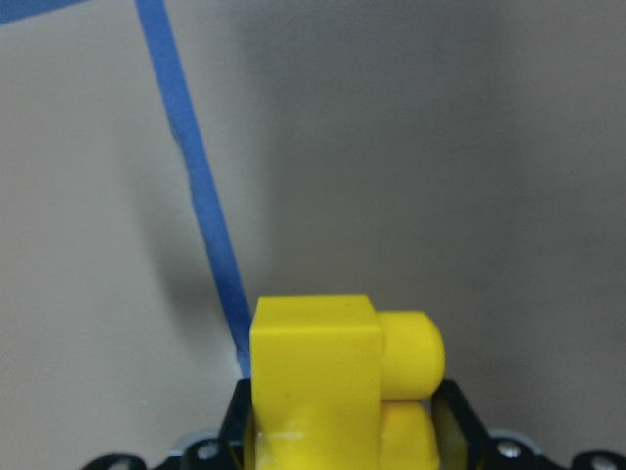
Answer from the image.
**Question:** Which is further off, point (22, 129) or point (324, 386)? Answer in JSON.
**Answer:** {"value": "point (22, 129)"}

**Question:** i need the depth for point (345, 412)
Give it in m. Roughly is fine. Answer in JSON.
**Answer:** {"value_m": 0.13}

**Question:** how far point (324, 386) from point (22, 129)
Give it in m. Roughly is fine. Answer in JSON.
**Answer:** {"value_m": 0.15}

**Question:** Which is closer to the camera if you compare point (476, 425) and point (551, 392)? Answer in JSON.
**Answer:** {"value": "point (476, 425)"}

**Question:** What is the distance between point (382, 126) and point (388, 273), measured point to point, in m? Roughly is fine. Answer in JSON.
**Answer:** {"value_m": 0.06}

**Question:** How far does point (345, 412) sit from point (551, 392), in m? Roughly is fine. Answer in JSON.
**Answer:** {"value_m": 0.10}

